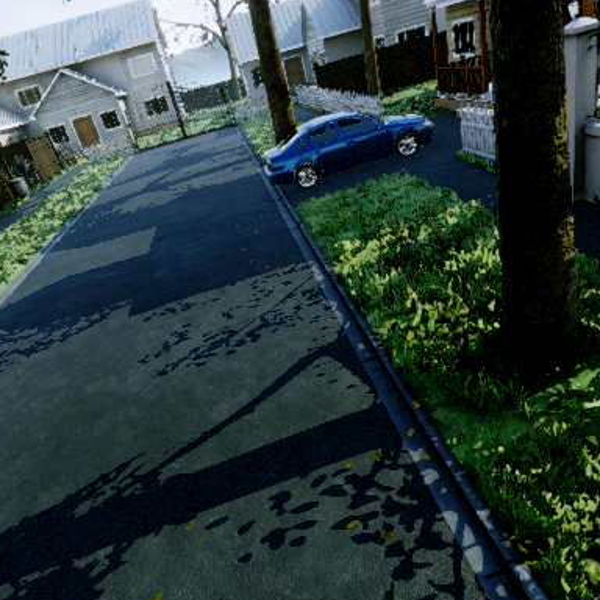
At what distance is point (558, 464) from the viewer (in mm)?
3765

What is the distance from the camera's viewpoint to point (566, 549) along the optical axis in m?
3.07

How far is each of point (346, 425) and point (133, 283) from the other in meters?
6.58

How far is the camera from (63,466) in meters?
5.21

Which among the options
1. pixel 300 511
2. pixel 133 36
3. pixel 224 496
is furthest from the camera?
pixel 133 36

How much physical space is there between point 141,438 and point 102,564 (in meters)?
1.55

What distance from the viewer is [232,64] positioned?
168 ft

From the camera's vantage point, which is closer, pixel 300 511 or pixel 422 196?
pixel 300 511

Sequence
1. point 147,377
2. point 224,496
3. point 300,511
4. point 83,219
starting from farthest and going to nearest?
point 83,219
point 147,377
point 224,496
point 300,511

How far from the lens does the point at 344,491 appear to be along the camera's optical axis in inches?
161

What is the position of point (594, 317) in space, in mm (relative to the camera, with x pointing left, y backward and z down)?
(-3059, -5286, 200)

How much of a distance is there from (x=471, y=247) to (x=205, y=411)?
15.0 feet

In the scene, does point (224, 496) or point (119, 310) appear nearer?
point (224, 496)

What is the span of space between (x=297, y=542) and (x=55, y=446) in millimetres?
3339

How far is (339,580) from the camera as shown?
3.39m

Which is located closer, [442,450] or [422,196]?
[442,450]

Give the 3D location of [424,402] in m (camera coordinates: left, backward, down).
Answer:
(-1.21, -4.87, 1.01)

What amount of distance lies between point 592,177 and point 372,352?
4740 mm

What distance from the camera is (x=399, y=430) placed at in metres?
4.61

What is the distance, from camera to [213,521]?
13.4 ft

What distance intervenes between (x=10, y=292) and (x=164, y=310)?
5519 millimetres

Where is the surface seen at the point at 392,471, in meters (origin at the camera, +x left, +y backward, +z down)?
(-0.78, -4.18, 1.45)

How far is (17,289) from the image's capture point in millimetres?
11619
